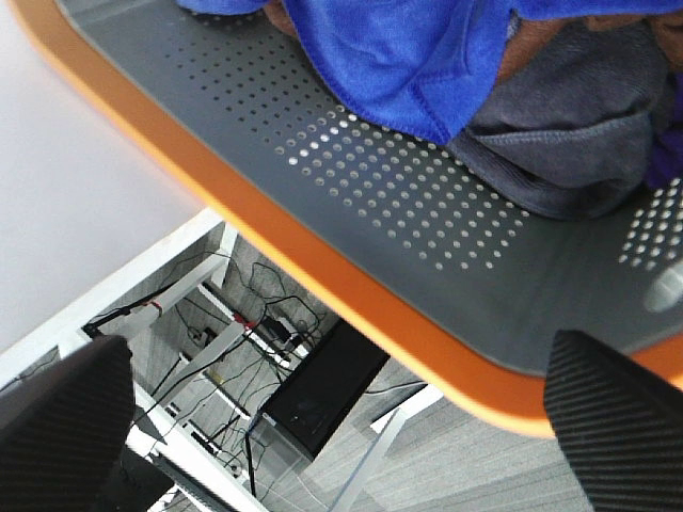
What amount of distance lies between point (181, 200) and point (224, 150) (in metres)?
0.035

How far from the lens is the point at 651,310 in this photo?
217 millimetres

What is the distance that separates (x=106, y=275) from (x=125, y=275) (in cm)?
1.5

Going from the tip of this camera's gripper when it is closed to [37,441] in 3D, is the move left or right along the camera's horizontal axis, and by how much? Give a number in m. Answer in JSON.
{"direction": "left", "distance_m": 0.048}

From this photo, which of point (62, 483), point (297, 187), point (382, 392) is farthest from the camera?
point (382, 392)

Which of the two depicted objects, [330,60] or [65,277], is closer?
[65,277]

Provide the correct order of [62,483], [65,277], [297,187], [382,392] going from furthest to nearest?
1. [382,392]
2. [297,187]
3. [65,277]
4. [62,483]

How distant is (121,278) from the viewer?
257mm

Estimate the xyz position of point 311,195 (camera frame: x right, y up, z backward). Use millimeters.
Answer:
(-16, 20, -288)

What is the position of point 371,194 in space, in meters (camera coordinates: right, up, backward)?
(0.019, 0.022, -0.302)

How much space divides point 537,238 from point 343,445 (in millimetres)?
1946

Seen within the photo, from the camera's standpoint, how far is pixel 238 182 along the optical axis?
280 mm

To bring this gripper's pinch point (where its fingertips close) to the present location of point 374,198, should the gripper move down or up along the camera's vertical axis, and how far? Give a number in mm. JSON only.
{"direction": "up", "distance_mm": 51}

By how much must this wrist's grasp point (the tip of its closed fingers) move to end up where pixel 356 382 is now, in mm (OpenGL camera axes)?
(42, -332, -1160)

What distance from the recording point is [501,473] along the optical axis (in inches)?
62.36

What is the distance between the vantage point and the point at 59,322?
23.6 centimetres

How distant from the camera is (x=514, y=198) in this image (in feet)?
1.017

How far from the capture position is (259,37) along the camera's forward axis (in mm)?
347

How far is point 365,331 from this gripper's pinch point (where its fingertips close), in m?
0.134

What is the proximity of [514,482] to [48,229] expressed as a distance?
5.409 feet

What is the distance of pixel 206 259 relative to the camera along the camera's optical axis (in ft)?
6.657

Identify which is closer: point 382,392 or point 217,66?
point 217,66

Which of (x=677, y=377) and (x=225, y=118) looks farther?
(x=225, y=118)

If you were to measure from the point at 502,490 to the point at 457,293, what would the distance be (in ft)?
5.285

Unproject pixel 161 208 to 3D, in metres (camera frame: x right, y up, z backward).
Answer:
(-0.092, 0.013, -0.273)

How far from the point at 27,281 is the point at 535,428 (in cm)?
22.4

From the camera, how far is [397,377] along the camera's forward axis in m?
1.622
